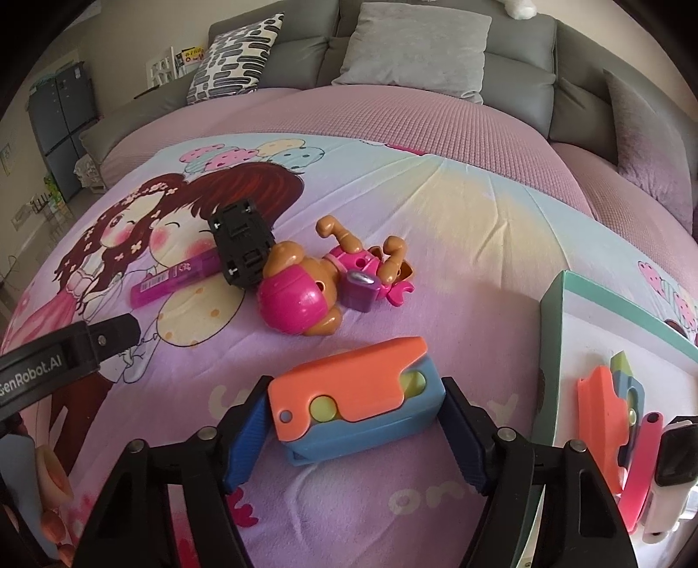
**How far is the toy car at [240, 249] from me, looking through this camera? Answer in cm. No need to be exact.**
14 cm

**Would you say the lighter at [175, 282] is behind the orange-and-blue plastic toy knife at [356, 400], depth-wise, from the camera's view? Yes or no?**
Yes

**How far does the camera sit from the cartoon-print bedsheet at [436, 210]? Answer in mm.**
187 mm

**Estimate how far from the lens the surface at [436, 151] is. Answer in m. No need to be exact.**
0.28 m

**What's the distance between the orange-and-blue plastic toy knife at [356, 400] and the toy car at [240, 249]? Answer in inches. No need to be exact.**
4 in

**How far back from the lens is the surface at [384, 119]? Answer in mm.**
337 mm

